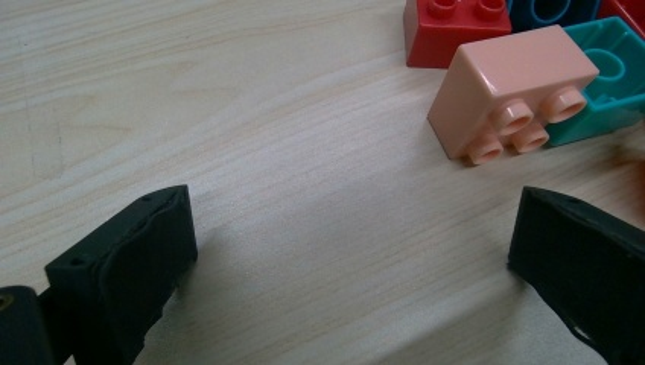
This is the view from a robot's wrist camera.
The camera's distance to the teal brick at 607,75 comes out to 10.2 cm.
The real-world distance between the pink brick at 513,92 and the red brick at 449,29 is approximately 4.3 cm.
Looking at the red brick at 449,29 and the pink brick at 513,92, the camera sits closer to the pink brick.
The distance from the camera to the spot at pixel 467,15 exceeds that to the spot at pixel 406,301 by 2.3 cm.
